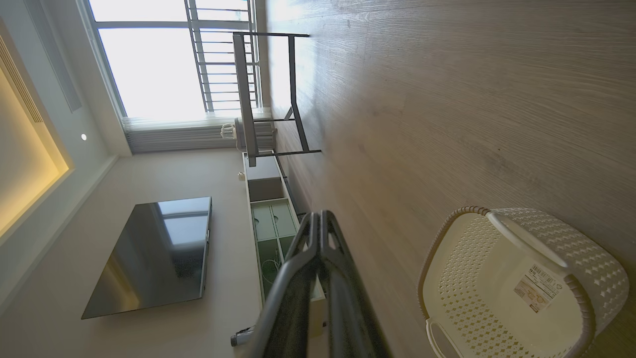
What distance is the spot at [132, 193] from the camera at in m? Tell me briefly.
The depth of the spot at [132, 193] is 2.51 m.
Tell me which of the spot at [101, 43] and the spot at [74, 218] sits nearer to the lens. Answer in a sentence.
Of the spot at [101, 43] and the spot at [74, 218], the one in front from the camera's view is the spot at [74, 218].
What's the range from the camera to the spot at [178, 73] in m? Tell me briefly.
The spot at [178, 73] is at a depth of 3.18 m.
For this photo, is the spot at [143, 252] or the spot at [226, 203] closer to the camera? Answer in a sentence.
From the camera's viewpoint, the closer of the spot at [143, 252] and the spot at [226, 203] is the spot at [143, 252].
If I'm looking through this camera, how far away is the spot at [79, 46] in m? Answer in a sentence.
The spot at [79, 46] has a depth from the camera of 2.56 m.
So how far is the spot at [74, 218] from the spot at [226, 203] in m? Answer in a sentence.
Taking depth into account, the spot at [74, 218] and the spot at [226, 203] are 1.35 m apart.
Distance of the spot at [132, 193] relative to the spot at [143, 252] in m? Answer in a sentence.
The spot at [143, 252] and the spot at [132, 193] sit about 1.03 m from each other.
